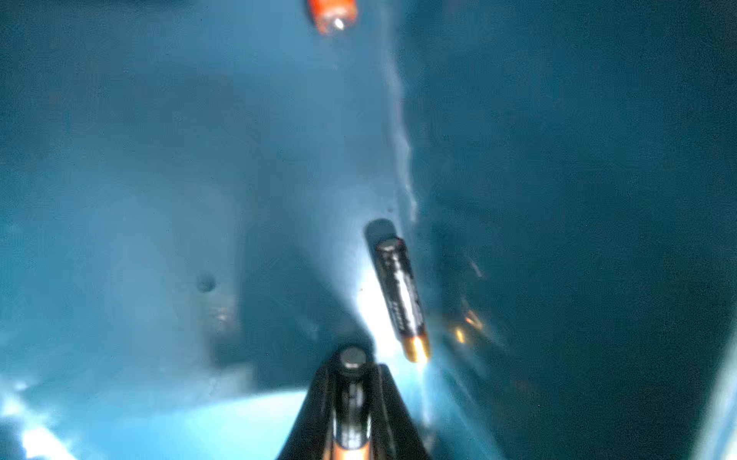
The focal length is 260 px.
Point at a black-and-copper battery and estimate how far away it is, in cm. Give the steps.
Position in the image: (392, 259)
Endpoints: (386, 305), (418, 297)
Apparent span = √((418 - 386)² + (305 - 297)²) = 33 px
True span ≈ 1.1 cm
Depth = focal length · true span / apparent span = 260 · 1.1 / 33 = 8.7 cm
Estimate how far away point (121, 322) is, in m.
0.077
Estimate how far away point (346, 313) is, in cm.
9.1
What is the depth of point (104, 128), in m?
0.064
